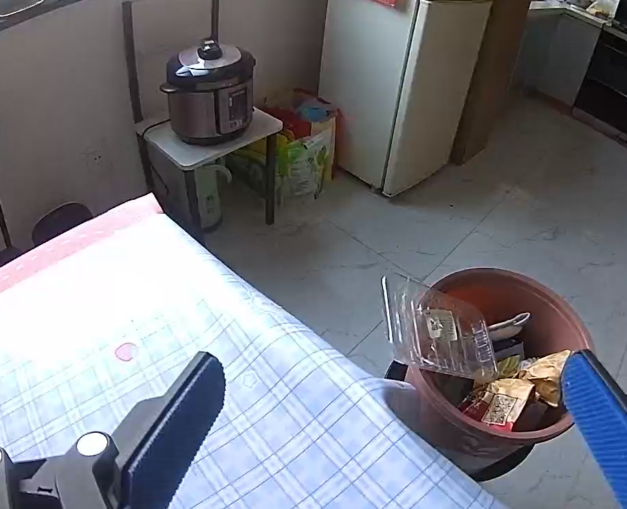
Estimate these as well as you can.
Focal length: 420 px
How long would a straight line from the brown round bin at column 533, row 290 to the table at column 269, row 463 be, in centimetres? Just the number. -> 43.3
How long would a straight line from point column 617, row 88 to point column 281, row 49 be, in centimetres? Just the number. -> 238.5
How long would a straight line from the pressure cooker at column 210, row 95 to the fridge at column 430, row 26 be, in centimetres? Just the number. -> 77.0
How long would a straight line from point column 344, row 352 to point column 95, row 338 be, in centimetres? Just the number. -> 93.3
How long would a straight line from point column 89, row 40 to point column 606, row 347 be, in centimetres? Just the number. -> 208.0
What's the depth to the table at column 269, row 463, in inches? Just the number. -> 13.9
